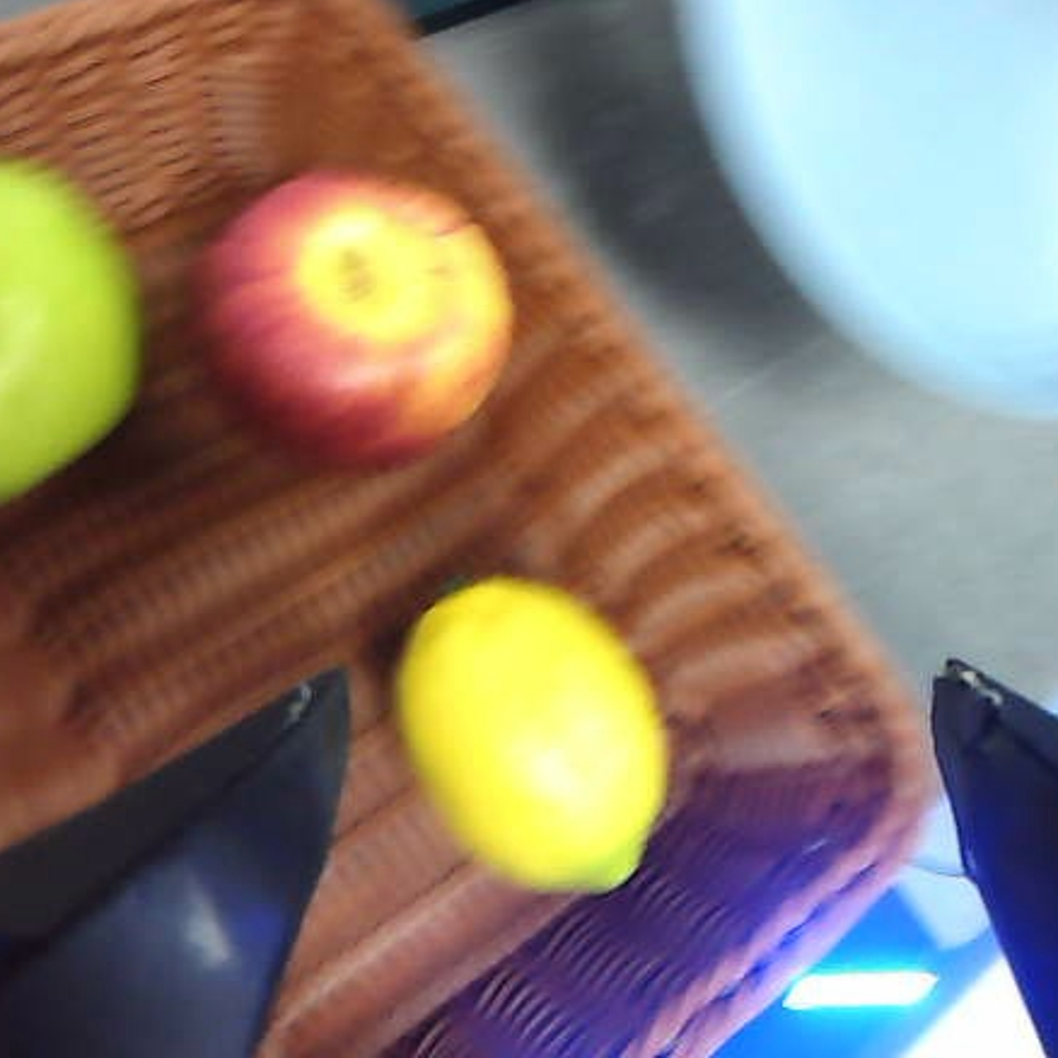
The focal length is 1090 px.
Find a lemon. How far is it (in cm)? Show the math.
Position in the image: (527, 718)
Edge pixels: (459, 593), (619, 882)
Size in the image = sqrt((619 - 459)**2 + (882 - 593)**2) = 330 px
Real size ~ 7.9 cm
Distance from the camera = focal length * real size / size in the image = 1090 * 7.9 / 330 = 26.1 cm
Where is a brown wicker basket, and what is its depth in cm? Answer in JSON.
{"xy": [109, 617], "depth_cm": 28.1}
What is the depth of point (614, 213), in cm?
38.3
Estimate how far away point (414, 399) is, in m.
0.262
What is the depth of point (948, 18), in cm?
33.0
